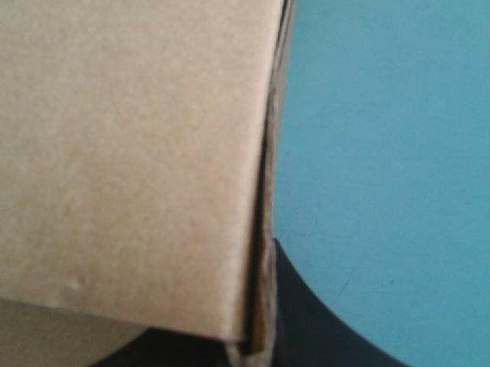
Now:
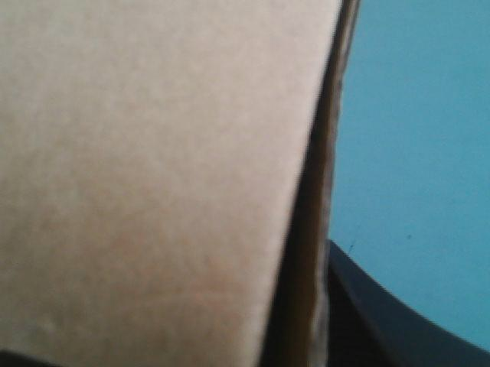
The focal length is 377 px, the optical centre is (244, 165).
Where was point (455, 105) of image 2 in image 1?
[439, 185]
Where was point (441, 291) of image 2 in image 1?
[418, 328]
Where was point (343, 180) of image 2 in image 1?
[348, 230]
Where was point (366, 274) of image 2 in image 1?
on the gripper
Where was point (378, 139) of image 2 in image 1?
[378, 203]
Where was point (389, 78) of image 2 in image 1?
[390, 158]
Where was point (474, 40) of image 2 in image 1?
[458, 138]
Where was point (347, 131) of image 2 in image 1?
[354, 194]
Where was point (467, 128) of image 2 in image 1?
[448, 203]
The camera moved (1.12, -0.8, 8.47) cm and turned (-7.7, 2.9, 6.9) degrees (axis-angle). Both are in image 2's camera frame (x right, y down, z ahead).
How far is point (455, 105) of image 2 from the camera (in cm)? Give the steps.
Same point in image 1: (439, 185)
Lens distortion: small
Without the rotation = (439, 185) rotated by (7.7, -2.9, -6.9) degrees = (414, 112)
Shift in x = 414 − 455 = -41 px
Pixels from centre = 414 − 244 = 170 px
Depth = (focal length × move right − pixels from centre × move ahead) / shift = (377 × 1.12 − 170 × 8.47) / (-41) = (422.24 − 1439.9) / (-41) = -1017.66 / (-41) = 24.8 cm
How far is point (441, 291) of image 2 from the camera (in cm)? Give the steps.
Same point in image 1: (418, 328)
Lens distortion: small
Without the rotation = (418, 328) rotated by (7.7, -2.9, -6.9) degrees = (403, 249)
Shift in y = 249 − 291 = -42 px
Pixels from centre = 249 − 165 = 84 px
Depth = (focal length × move down − pixels from centre × move ahead) / shift = (377 × (-0.8) − 84 × 8.47) / (-42) = (-301.6 − 711.48) / (-42) = -1013.08 / (-42) = 24.1 cm
